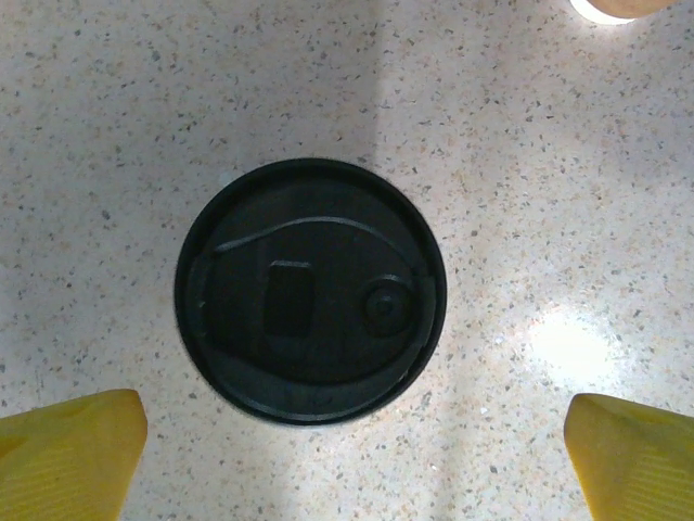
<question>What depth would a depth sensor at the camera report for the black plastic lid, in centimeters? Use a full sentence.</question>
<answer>The distance from the camera to the black plastic lid is 12 cm.</answer>
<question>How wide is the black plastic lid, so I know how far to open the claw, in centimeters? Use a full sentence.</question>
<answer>For the black plastic lid, the width is 8 cm.</answer>
